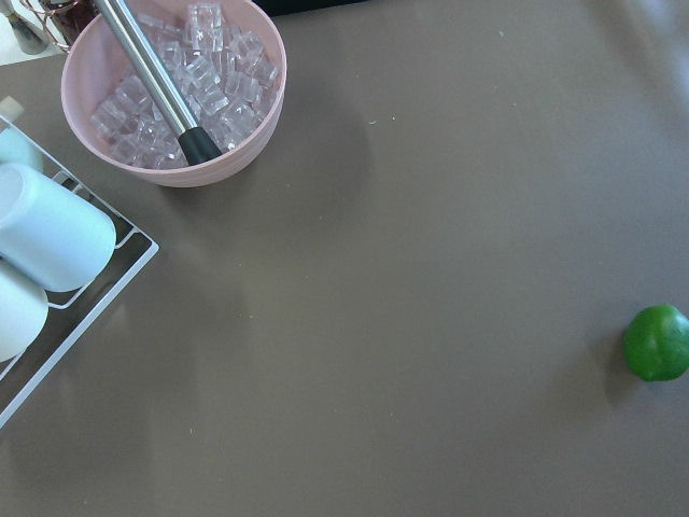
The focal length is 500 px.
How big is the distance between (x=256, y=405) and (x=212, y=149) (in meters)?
0.231

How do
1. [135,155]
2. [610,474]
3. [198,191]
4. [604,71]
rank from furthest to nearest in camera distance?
[604,71] → [198,191] → [135,155] → [610,474]

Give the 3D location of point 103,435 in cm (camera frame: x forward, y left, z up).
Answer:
(44.2, 21.3, -15.4)

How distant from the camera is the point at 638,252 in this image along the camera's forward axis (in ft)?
1.600

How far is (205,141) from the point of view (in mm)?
440

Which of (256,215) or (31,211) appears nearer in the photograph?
(31,211)

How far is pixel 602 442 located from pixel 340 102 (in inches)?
16.30

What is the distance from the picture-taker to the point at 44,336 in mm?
464

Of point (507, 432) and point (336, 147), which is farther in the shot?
point (336, 147)

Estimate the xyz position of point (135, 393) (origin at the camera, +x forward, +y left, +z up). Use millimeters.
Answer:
(452, 190, -119)

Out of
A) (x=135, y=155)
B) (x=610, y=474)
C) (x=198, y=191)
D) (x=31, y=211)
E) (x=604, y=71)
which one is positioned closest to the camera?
(x=31, y=211)

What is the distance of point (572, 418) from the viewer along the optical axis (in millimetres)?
443

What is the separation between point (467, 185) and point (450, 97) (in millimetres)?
105

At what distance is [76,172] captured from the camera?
51.7 cm

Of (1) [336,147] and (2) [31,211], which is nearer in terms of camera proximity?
(2) [31,211]

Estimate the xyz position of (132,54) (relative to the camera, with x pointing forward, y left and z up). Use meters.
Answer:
(0.429, 0.182, 0.178)

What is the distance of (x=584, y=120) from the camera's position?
53.1 centimetres

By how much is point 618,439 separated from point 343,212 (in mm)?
323

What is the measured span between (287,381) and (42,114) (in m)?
0.393

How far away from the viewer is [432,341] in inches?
18.25

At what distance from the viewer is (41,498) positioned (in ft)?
1.401

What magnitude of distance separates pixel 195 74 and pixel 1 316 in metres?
0.275

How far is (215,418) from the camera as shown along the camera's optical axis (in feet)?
1.461
